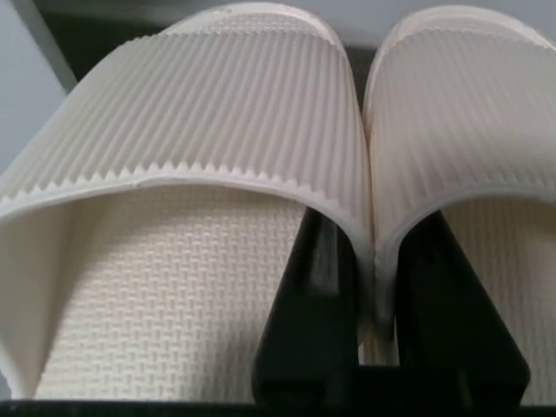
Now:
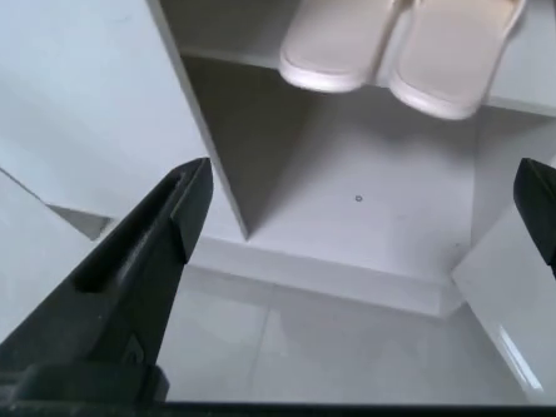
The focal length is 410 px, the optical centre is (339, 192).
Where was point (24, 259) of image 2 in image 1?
out of view
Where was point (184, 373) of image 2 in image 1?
out of view
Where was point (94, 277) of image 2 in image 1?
on the gripper
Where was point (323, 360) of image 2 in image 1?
out of view
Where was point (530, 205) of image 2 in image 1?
on the gripper
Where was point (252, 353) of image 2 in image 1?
out of view
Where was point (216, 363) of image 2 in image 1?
out of view
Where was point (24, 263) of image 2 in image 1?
out of view
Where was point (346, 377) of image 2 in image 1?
out of view
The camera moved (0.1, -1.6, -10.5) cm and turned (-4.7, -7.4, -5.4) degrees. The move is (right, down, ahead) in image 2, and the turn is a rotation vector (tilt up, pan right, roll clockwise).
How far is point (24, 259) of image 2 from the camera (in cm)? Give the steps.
Same point in image 1: out of view, so can't triangulate
Depth ~ 60.6 cm
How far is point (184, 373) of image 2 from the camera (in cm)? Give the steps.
Same point in image 1: out of view, so can't triangulate
Depth ~ 52.7 cm
